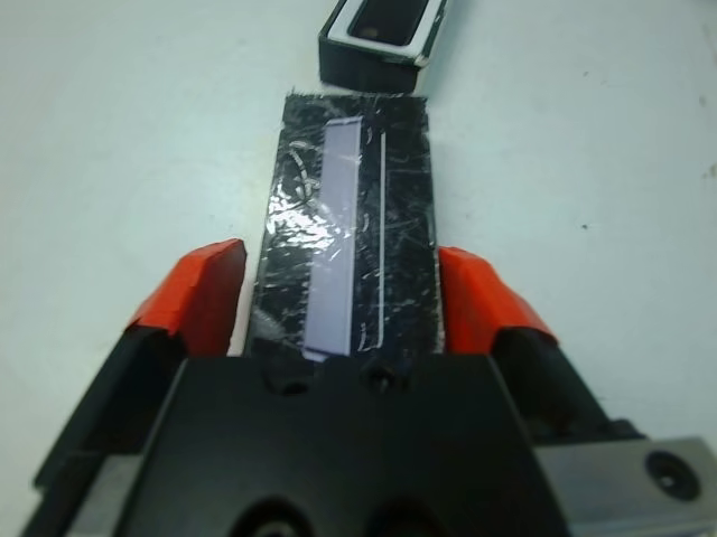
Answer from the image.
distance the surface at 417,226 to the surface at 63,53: 217 millimeters
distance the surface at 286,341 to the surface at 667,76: 243 millimeters
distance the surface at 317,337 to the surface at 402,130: 82 millimeters
